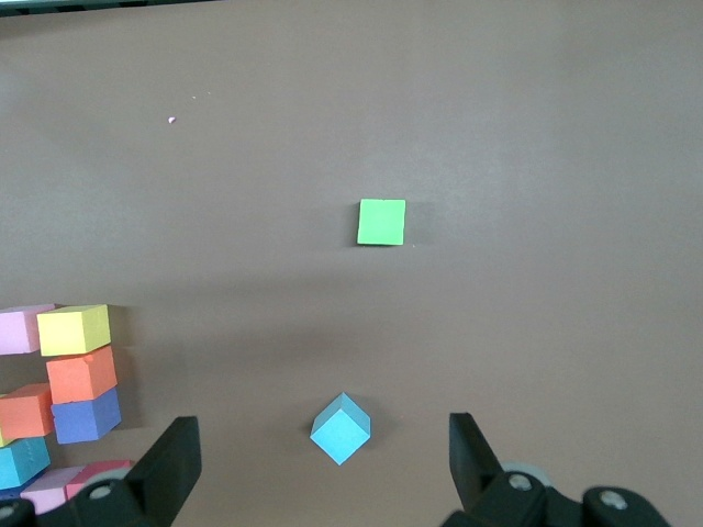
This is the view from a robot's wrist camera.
In the image, the stray blue cube at (81, 422) is, relative to the small matte green cube at (381, 216), on the left.
Answer: to be horizontally centred in the photo, the yellow cube at (77, 329) moves right.
In the image, the light blue block at (25, 456) is, relative to the light blue cube at (343, 425), on the left.
